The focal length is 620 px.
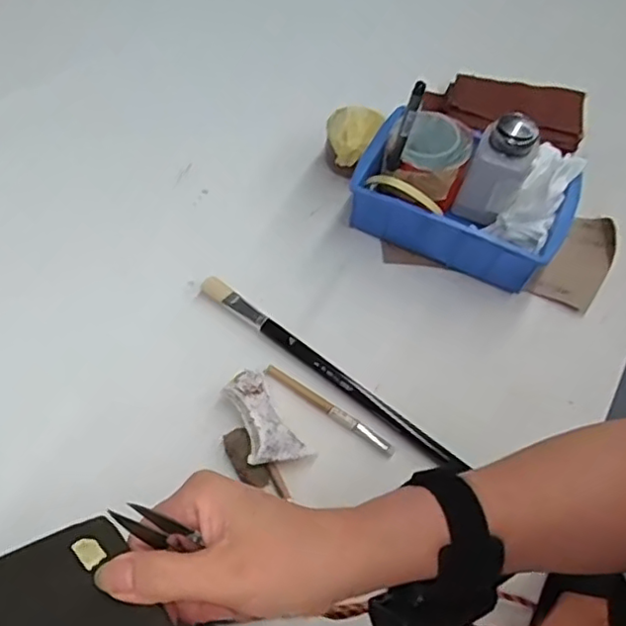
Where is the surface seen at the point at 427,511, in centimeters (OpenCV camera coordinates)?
(5.7, 9.9, 31.1)

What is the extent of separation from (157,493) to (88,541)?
0.548 m

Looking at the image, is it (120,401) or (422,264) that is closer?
(422,264)

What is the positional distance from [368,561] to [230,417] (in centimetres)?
26.5

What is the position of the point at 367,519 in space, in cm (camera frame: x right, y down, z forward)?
(2.6, 9.9, 29.7)

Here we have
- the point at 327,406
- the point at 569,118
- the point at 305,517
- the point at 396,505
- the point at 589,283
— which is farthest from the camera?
the point at 569,118

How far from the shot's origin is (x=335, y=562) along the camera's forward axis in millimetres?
277

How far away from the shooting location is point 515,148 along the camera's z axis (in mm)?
583

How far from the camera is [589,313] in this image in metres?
0.626

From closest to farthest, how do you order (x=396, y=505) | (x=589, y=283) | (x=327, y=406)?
1. (x=396, y=505)
2. (x=327, y=406)
3. (x=589, y=283)

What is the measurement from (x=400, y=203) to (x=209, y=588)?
0.412 metres

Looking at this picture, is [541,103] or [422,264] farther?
[541,103]

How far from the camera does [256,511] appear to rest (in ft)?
0.915

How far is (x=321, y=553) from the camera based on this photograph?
0.899ft

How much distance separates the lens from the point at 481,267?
0.625 m

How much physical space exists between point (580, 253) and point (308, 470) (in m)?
0.362

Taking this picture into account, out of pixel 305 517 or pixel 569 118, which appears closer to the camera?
pixel 305 517

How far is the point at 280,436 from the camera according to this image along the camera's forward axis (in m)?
0.504

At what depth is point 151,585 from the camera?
0.260 meters

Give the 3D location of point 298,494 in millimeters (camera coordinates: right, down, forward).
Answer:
(-12, 147, 495)

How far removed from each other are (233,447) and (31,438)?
431 mm

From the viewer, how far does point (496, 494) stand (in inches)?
12.97

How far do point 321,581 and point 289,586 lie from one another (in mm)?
16
